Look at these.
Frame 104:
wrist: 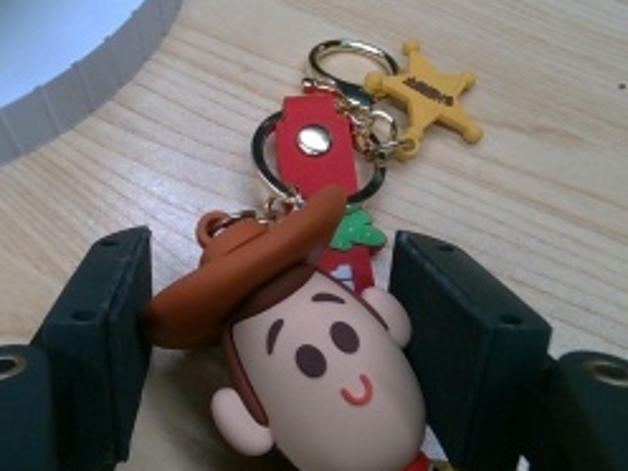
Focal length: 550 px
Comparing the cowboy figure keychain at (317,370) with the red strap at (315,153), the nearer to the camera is the cowboy figure keychain.
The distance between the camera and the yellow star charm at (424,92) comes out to 14 cm.
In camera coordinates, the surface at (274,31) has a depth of 15 cm.
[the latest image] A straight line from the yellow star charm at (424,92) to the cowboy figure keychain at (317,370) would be 9 cm long.
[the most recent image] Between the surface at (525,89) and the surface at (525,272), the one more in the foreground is the surface at (525,272).
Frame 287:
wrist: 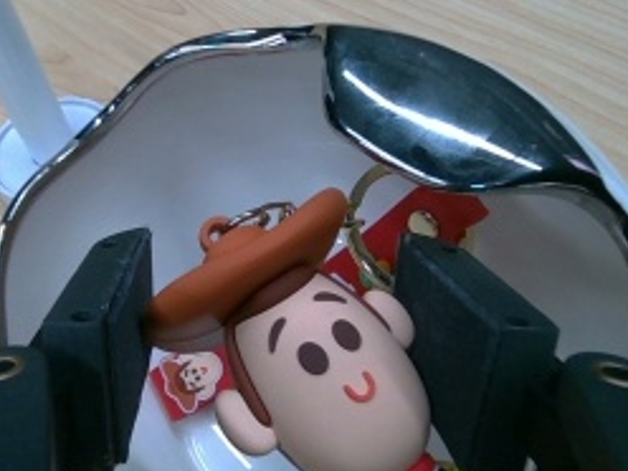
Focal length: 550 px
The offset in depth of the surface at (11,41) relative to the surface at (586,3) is -12 cm.
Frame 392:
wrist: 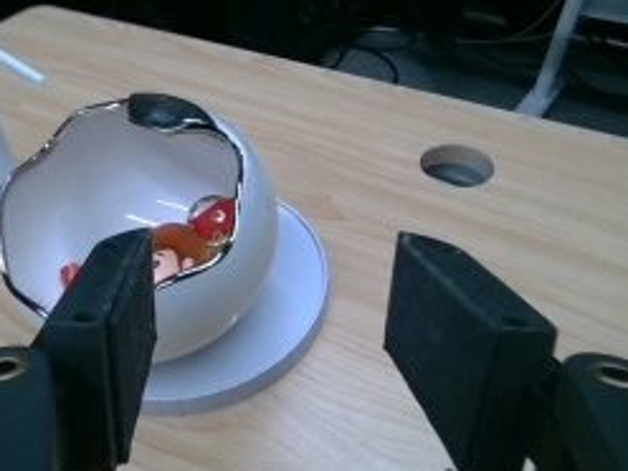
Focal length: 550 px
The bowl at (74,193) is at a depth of 29 cm.
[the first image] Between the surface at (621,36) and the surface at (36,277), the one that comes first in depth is the surface at (36,277).
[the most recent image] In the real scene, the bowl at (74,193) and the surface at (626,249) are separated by 32 cm, point to point.
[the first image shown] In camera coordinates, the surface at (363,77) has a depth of 14 cm.
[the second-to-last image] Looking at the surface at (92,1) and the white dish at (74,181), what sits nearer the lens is the white dish at (74,181).
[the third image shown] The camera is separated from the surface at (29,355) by 6 cm.
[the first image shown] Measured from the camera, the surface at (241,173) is 13 cm away.
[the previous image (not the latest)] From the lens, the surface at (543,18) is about 28 cm away.
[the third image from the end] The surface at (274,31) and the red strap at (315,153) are 5 cm apart.
